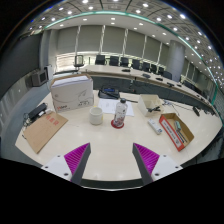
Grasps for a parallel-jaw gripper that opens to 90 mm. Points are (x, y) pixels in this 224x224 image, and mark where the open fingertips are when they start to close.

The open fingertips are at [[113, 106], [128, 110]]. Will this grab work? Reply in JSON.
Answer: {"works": false, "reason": "misses"}

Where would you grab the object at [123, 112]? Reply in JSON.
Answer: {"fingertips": [[115, 102], [129, 105]]}

